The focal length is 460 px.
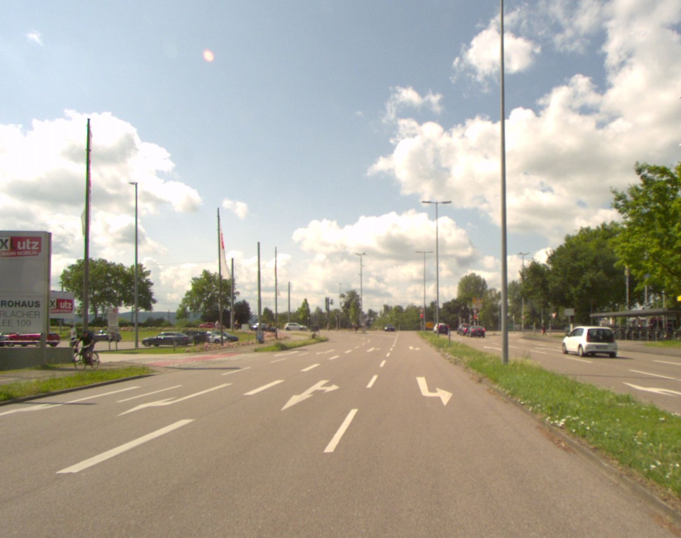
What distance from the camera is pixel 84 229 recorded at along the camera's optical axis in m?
23.3

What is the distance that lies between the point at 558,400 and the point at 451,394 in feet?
11.2

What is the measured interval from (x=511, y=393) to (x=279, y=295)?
47.4 metres

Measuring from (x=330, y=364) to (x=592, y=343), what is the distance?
11.7 meters

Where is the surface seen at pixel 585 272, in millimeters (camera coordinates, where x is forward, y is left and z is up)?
(45959, -26342, -249)

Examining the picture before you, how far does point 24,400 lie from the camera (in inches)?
496

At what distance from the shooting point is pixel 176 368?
2167cm

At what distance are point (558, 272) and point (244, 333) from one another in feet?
148

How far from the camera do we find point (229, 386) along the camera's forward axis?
555 inches

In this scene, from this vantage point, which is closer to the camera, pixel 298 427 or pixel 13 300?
pixel 298 427

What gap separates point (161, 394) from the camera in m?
13.2

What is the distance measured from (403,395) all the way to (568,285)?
166ft

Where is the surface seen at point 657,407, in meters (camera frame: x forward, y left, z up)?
(7.47, -5.91, -2.54)

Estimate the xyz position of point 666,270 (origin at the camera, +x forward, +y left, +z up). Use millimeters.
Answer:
(27569, -21601, 36)

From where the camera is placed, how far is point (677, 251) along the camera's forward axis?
87.3 feet

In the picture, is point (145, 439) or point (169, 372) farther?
point (169, 372)

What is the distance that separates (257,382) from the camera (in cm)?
1510

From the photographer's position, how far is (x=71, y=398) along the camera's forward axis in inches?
527

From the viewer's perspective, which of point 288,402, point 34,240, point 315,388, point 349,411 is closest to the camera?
point 349,411

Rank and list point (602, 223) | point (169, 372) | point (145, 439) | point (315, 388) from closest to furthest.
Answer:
1. point (145, 439)
2. point (315, 388)
3. point (169, 372)
4. point (602, 223)

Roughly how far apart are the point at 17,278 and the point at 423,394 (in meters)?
18.4

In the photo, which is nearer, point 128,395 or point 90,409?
point 90,409

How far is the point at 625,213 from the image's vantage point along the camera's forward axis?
29735mm
